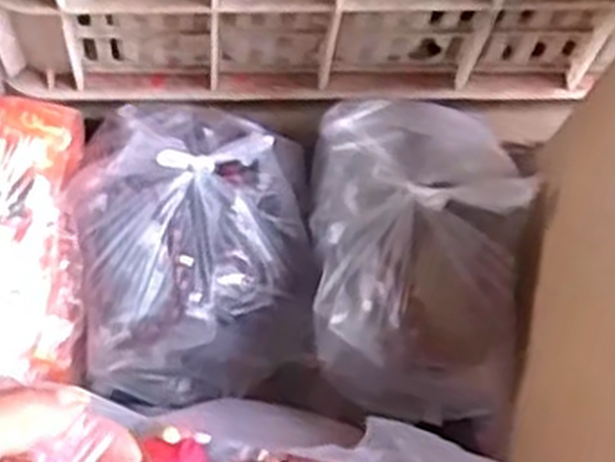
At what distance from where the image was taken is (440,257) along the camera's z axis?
1.938ft

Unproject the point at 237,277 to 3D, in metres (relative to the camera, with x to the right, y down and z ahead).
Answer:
(-0.038, 0.024, 0.576)

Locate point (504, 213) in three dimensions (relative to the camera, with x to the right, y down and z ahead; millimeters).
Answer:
(102, -10, 595)

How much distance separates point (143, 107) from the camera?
644mm

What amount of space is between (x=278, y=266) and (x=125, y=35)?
0.533ft

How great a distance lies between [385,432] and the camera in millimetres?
461

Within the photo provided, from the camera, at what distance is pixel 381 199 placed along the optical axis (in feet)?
1.938

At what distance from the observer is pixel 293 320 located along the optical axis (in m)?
0.615

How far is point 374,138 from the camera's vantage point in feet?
2.047

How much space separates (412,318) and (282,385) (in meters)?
0.112

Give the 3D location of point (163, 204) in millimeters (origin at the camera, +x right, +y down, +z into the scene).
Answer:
(-79, -14, 588)

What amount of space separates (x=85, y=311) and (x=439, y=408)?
19.6cm

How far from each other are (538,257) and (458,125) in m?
0.094

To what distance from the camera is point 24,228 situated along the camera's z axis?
23.20 inches

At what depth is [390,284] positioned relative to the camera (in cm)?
57.2

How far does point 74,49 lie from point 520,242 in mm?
270

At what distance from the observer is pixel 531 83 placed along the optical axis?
0.680 meters

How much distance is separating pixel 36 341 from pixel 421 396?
8.11 inches
